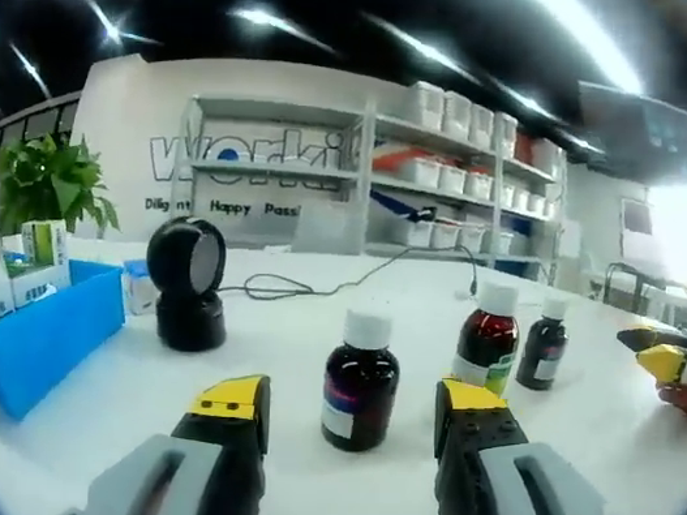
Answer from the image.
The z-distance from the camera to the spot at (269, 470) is 12 cm.
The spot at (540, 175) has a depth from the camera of 240 cm.
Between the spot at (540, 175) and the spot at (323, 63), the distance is 258 cm.
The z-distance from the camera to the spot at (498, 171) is 227 cm.
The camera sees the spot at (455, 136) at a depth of 210 cm.
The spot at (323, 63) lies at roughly 223 cm from the camera.
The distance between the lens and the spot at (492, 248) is 240 cm.
